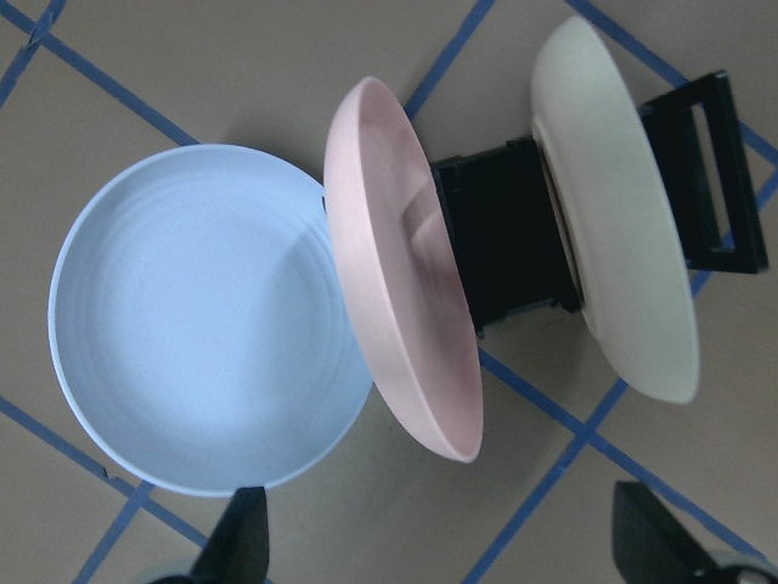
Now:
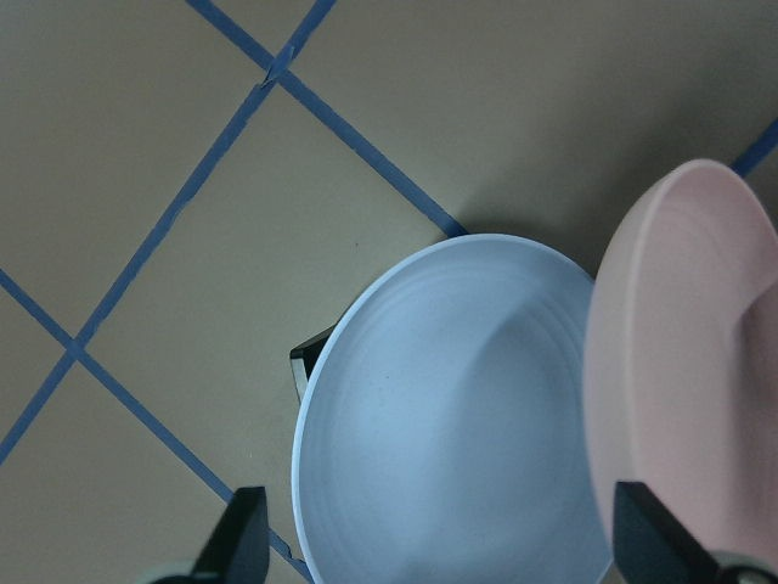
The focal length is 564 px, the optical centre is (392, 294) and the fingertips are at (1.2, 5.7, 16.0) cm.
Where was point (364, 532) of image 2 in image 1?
[135, 389]
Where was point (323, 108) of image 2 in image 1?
[86, 65]
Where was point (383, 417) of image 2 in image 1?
[145, 299]
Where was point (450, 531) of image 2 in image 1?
[218, 394]
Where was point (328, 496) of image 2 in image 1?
[96, 363]
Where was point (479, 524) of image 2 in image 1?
[247, 386]
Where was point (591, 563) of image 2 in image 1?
[346, 413]
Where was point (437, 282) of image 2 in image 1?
[187, 188]
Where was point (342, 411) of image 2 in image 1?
[107, 293]
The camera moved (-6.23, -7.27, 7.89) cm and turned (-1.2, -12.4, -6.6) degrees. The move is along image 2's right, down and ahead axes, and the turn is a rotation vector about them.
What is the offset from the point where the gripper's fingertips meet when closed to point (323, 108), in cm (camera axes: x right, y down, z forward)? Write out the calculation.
Same point in image 1: (86, 65)
Lens distortion: small
With the camera's turn undone = (86, 65) rotated by (1.2, 12.4, 6.6) degrees = (253, 46)
Shift in x = 253 - 323 = -70 px
Pixels from centre = 253 - 392 = -139 px
Depth = (focal length * move right - pixels from centre * move ahead) / shift = (564 * (-6.23) - (-139) * 7.89) / (-70) = (-3513.72 - (-1096.71)) / (-70) = -2417.01 / (-70) = 34.5 cm
Right of the camera = (x - centre x) * depth / focal length = (323 - 392) * 34.5 / 564 = -4.2 cm
Down from the camera = (y - centre y) * depth / focal length = (108 - 294) * 34.5 / 564 = -11.4 cm
Offset = (right, down, depth) - fingertips = (-4.2, -11.4, 34.5) - (1.2, 5.7, 16.0) = (-5.4, -17.1, 18.5) cm
Between the fingers? no
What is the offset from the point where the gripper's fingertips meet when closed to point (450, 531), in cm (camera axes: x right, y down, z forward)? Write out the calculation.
Same point in image 1: (218, 394)
Lens distortion: small
With the camera's turn undone = (218, 394) rotated by (1.2, 12.4, 6.6) degrees = (336, 365)
Shift in y = 365 - 531 = -166 px
Pixels from centre = 365 - 294 = 71 px
Depth = (focal length * move down - pixels from centre * move ahead) / shift = (564 * (-7.27) - 71 * 7.89) / (-166) = (-4100.28 - 560.19) / (-166) = -4660.47 / (-166) = 28.1 cm
Right of the camera = (x - centre x) * depth / focal length = (450 - 392) * 28.1 / 564 = 2.9 cm
Down from the camera = (y - centre y) * depth / focal length = (531 - 294) * 28.1 / 564 = 11.8 cm
Offset = (right, down, depth) - fingertips = (2.9, 11.8, 28.1) - (1.2, 5.7, 16.0) = (1.7, 6.1, 12.1) cm
Between the fingers? no
